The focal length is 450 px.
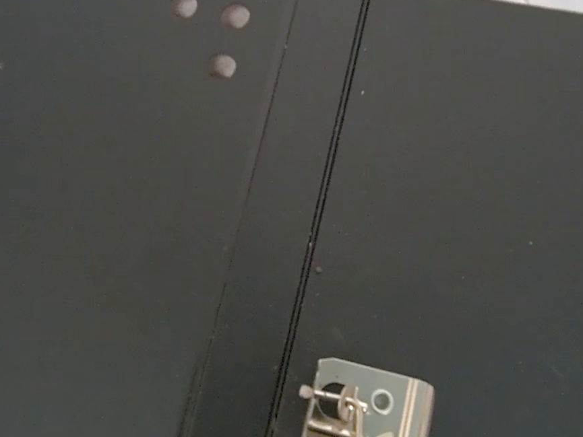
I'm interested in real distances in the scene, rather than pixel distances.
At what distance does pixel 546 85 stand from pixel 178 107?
10.2 centimetres

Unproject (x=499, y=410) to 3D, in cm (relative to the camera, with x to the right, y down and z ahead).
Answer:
(4.9, 4.3, 10.2)

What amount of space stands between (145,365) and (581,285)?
11.0cm

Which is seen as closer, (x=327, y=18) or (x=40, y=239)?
(x=40, y=239)

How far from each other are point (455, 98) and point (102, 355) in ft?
0.38

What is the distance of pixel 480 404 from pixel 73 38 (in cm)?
14.8

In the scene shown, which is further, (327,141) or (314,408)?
(327,141)

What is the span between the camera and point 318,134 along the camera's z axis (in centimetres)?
13.0

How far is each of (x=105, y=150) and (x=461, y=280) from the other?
0.332ft

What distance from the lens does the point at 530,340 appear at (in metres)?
0.11

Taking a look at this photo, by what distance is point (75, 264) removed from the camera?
0.12 meters

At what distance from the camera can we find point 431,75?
0.453ft

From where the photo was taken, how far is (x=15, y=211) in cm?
12.4

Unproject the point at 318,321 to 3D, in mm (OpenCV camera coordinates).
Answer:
(7, 25, 111)

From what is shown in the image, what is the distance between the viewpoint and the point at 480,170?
126mm

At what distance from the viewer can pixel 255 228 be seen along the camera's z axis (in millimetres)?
120

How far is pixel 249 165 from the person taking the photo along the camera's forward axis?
0.13m

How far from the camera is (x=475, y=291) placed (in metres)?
0.11

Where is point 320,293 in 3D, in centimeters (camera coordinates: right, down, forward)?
(0.7, 1.9, 11.3)

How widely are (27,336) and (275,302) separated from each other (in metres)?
0.07

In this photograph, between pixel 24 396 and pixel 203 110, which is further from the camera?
pixel 203 110
